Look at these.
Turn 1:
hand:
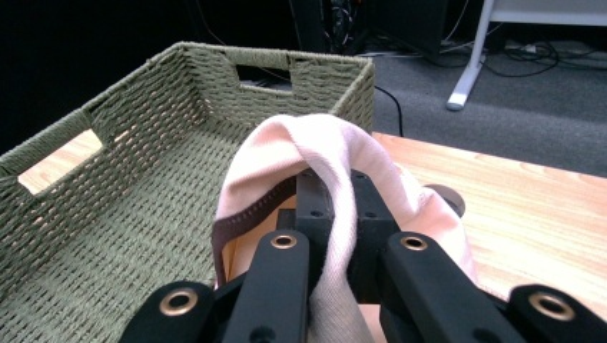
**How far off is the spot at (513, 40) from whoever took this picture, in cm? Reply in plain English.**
Looks like 163 centimetres.

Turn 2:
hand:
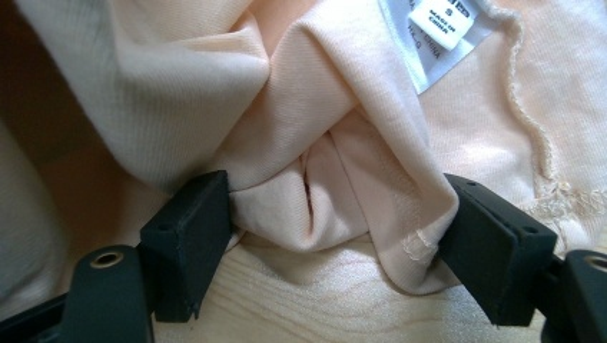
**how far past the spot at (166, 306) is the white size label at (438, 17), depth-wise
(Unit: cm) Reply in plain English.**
It's 2 centimetres farther away.

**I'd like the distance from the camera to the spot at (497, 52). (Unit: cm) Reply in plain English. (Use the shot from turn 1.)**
Roughly 162 centimetres.

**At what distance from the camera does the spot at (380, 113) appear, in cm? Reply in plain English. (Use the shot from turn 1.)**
I'd say 142 centimetres.

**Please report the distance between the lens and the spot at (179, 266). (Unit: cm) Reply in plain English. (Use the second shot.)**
Maybe 6 centimetres.

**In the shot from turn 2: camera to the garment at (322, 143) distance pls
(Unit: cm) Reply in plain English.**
Around 9 centimetres.

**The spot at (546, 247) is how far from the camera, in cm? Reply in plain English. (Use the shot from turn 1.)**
Around 25 centimetres.

